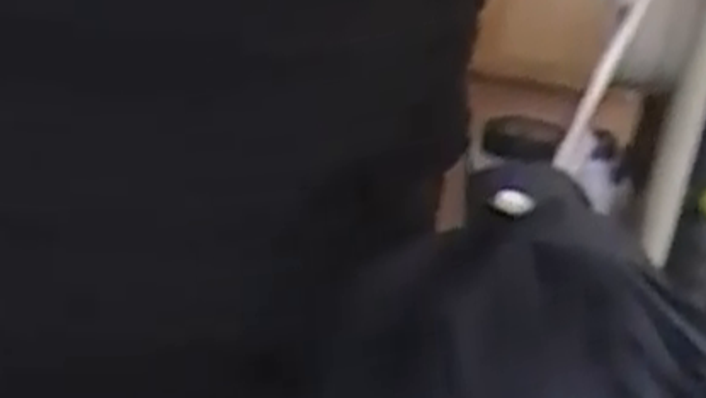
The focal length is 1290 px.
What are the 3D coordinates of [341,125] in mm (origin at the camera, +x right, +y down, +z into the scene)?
(-7, -40, 701)

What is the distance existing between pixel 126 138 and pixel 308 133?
98 millimetres

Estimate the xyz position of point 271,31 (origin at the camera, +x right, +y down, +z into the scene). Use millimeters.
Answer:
(-37, -76, 589)

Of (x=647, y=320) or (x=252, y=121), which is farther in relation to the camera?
(x=252, y=121)

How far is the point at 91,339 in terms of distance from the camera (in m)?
0.642

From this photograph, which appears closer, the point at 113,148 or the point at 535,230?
the point at 535,230

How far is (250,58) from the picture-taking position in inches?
24.05

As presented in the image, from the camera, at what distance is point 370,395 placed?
1.965 ft

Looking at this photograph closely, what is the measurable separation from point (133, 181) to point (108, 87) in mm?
119

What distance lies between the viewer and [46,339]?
63.9 cm

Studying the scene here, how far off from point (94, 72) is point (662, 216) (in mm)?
278

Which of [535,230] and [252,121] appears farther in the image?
[252,121]

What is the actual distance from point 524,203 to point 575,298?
0.061 metres

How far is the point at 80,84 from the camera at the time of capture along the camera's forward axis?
2.096 ft

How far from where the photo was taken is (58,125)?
68.3cm

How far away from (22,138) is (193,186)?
4.11 inches

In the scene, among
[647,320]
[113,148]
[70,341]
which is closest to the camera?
[647,320]

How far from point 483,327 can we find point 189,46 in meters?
0.185

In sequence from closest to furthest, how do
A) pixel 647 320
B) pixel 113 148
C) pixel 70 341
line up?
1. pixel 647 320
2. pixel 70 341
3. pixel 113 148

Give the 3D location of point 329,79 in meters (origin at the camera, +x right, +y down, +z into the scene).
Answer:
(-0.012, -0.060, 0.645)

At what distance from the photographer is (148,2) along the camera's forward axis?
0.536 m

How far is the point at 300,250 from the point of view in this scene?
639 mm

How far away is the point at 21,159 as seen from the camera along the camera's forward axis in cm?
73.7
